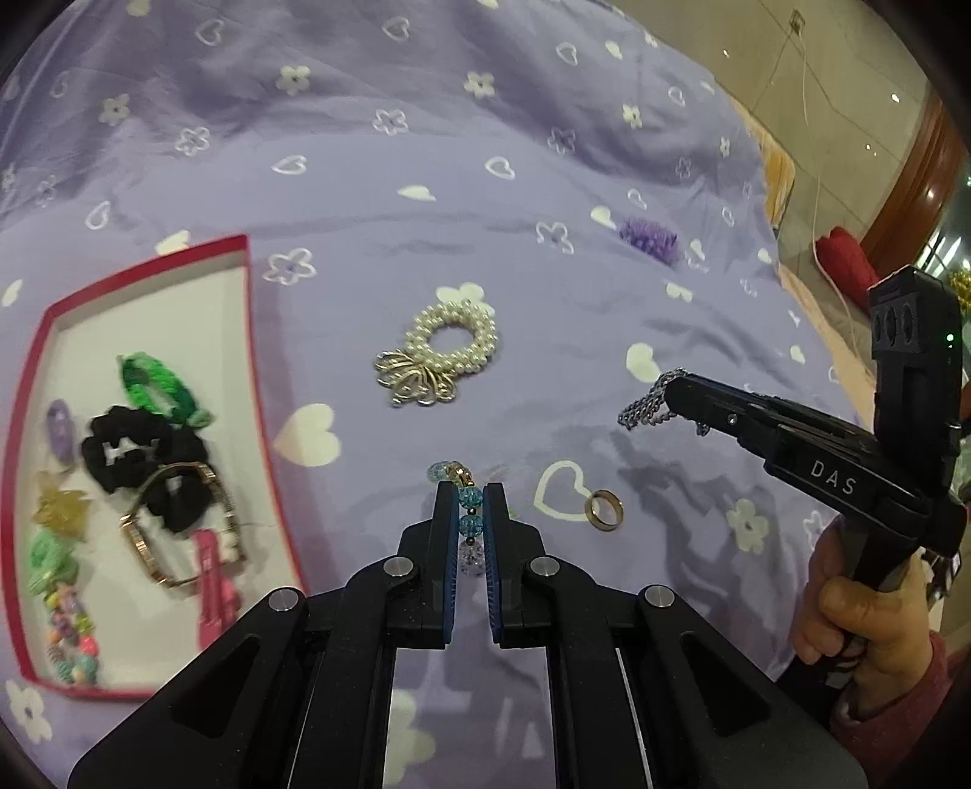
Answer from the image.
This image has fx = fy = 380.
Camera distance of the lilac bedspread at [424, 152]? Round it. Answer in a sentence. In this image, the depth of the lilac bedspread is roughly 36 cm.
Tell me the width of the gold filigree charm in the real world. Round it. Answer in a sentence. The real-world width of the gold filigree charm is close to 5 cm.
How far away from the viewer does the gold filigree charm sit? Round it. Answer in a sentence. The gold filigree charm lies at roughly 23 cm from the camera.
